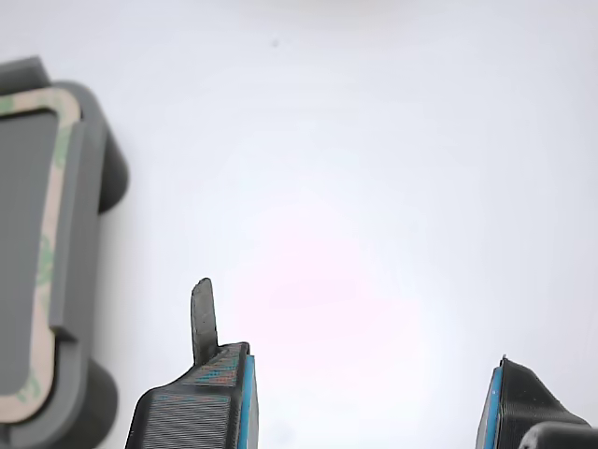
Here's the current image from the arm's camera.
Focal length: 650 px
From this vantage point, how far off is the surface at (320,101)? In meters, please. ~0.339 m
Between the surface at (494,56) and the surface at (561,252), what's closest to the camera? the surface at (561,252)
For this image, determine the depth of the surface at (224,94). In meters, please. ~0.343 m
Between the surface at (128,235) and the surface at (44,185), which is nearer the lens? the surface at (44,185)
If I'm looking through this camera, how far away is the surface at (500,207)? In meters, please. ~0.310 m
